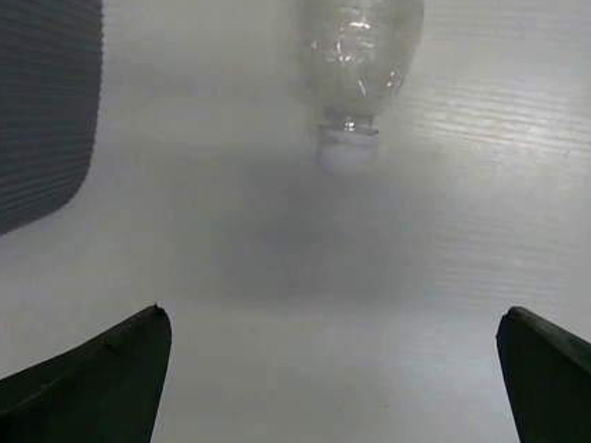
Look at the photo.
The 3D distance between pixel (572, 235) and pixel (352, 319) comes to 140 millimeters.
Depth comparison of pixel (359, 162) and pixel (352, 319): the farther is pixel (352, 319).
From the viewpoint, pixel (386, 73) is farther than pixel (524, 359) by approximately 164 millimeters.
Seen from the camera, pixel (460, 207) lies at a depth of 319 millimeters.
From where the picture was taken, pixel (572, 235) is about 311 millimeters away.
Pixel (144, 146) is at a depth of 343 millimeters.
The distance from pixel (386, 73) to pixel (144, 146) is 152 millimeters.
